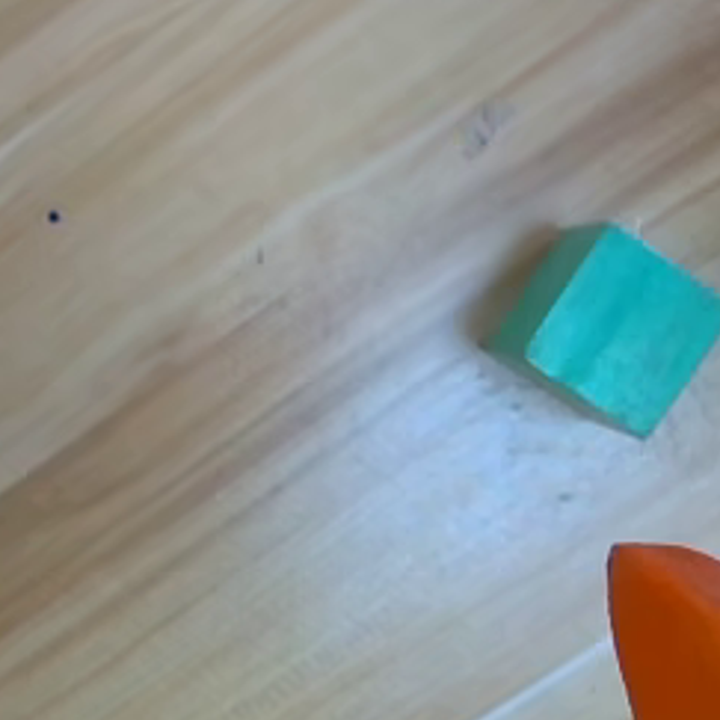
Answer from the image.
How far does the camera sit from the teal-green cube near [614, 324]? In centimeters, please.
About 29 cm.
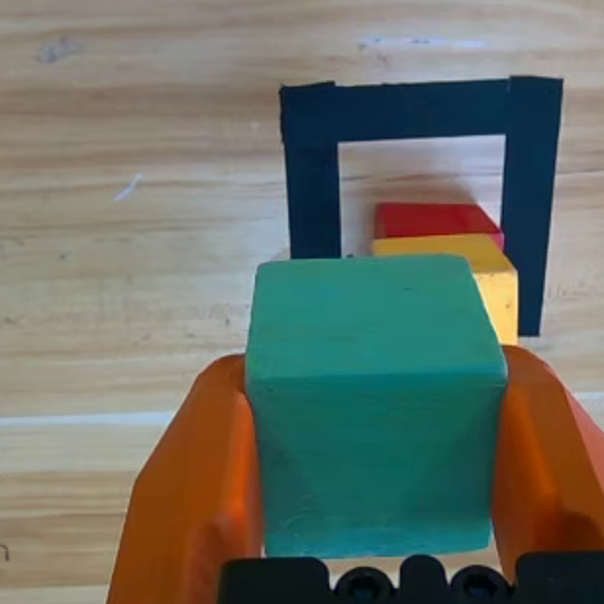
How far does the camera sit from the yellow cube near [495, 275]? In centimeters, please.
About 22 cm.
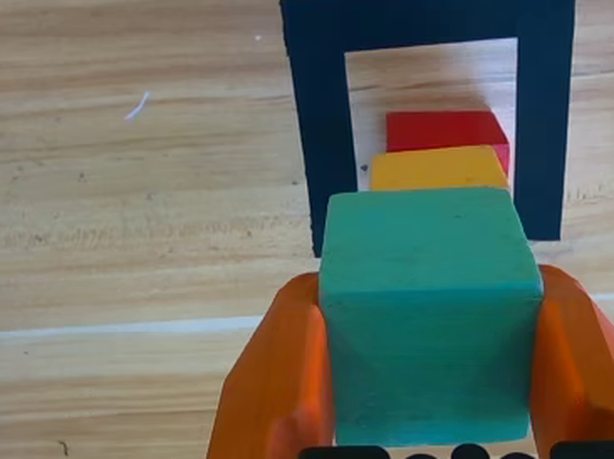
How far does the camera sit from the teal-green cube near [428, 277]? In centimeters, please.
About 12 cm.
